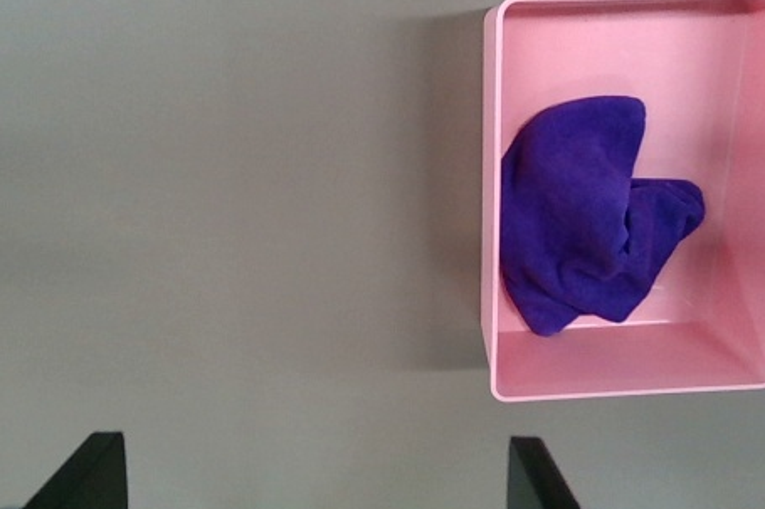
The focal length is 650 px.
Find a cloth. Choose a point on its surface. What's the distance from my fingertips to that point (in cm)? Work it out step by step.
Where the fingertips would meet: at (324, 451), depth ≈ 16.4 cm
Cloth: at (582, 222), depth ≈ 54.8 cm
Forward = object depth − fingertip depth = 54.8 − 16.4 = 38.4 cm
Right of the fingertips ≈ 19.2 cm
Down from the fingertips ≈ -5.3 cm
Total distance = √(forward² + right² + down²) = √(38.4² + 19.2² + (-5.3)²) = 43.3 cm
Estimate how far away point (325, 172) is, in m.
0.578
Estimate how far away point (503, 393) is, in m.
0.538
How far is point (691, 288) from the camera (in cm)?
61.9
